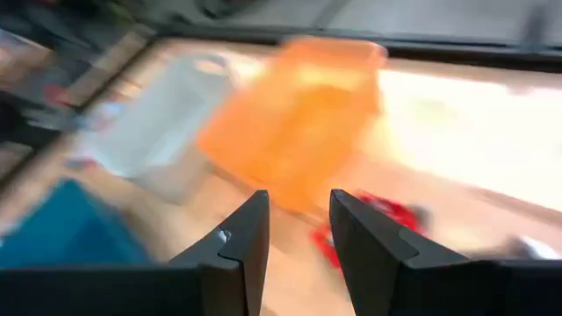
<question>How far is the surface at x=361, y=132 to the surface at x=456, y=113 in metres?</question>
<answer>0.089</answer>
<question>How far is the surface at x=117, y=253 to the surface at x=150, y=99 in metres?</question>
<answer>0.222</answer>
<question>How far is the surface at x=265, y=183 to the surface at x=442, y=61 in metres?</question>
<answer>0.239</answer>
